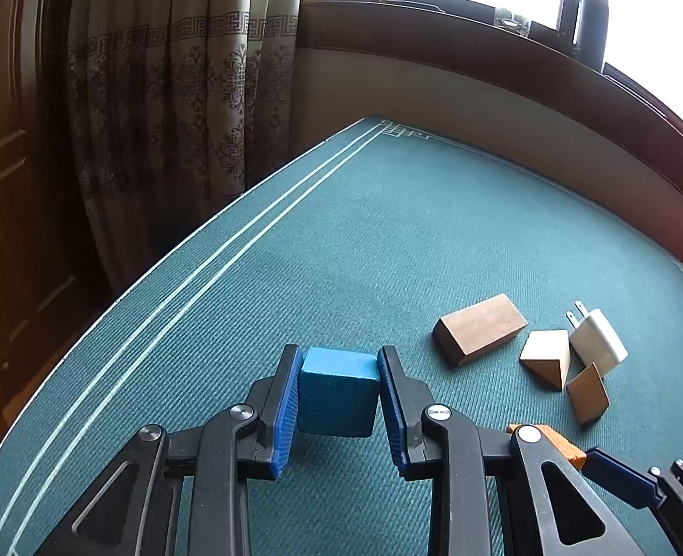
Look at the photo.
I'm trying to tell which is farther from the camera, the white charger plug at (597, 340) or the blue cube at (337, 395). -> the white charger plug
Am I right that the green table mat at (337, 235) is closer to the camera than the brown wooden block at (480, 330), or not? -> no
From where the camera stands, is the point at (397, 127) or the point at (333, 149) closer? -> the point at (333, 149)
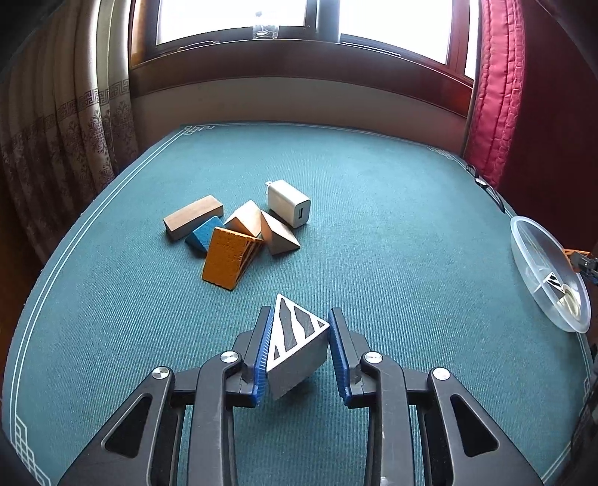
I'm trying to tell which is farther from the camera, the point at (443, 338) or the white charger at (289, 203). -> the white charger at (289, 203)
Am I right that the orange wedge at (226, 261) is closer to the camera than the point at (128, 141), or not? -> yes
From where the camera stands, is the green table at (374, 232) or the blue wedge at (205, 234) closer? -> the blue wedge
